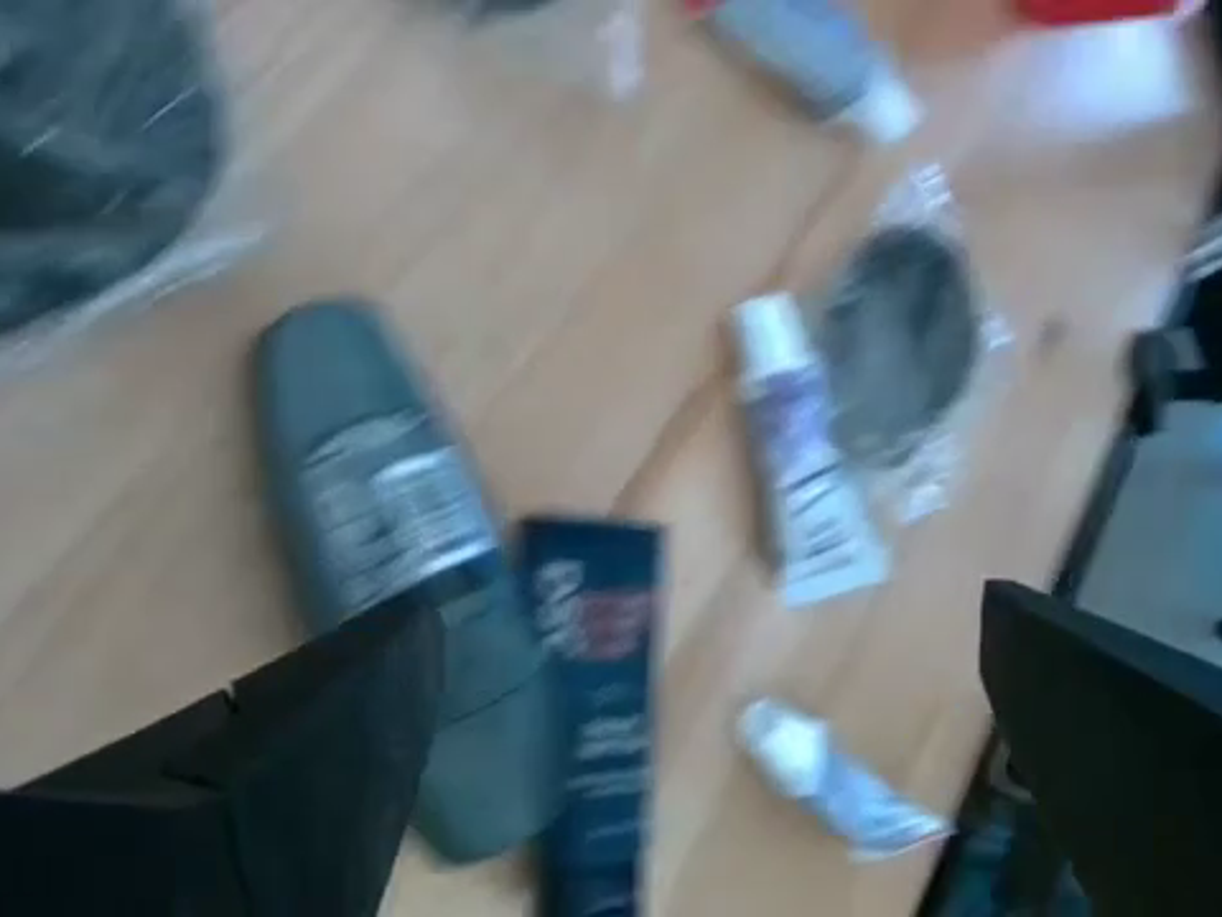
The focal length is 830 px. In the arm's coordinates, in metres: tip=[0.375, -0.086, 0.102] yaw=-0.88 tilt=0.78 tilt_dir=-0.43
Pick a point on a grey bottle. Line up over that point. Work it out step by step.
Grey bottle: at (375, 574)
Where the gripper would land: (450, 556)
Offset right in the picture ~ -0.015 m
Offset up in the picture ~ -0.002 m
Picture right, in the arm's axes = (cos(yaw), sin(yaw)) = (cos(-0.88), sin(-0.88)) = (0.637, -0.771)
Picture up, in the arm's axes = (-sin(yaw), cos(yaw)) = (0.771, 0.637)
Move = offset right * picture right + offset up * picture up = -0.015 * (0.637, -0.771) + (-0.002) * (0.771, 0.637) = (-0.011, 0.010) m
Goal = tip + move = (0.375, -0.086) + (-0.011, 0.010) = (0.364, -0.076) m
Length of the move = sqrt((-0.011)**2 + 0.010**2) = 0.015 m
Lined up before the move (within 0.02 m)? 0.015 < 0.02, so yes
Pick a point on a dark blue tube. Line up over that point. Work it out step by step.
Dark blue tube: at (591, 714)
Where the gripper would land: (450, 556)
Offset right in the picture ~ 0.046 m
Offset up in the picture ~ -0.046 m
Picture right, in the arm's axes = (cos(yaw), sin(yaw)) = (cos(-0.88), sin(-0.88)) = (0.637, -0.771)
Picture up, in the arm's axes = (-sin(yaw), cos(yaw)) = (0.771, 0.637)
Move = offset right * picture right + offset up * picture up = 0.046 * (0.637, -0.771) + (-0.046) * (0.771, 0.637) = (-0.006, -0.065) m
Goal = tip + move = (0.375, -0.086) + (-0.006, -0.065) = (0.369, -0.151) m
Length of the move = sqrt((-0.006)**2 + (-0.065)**2) = 0.065 m
Lined up before the move (within 0.02 m)? 0.065 >= 0.02, so no
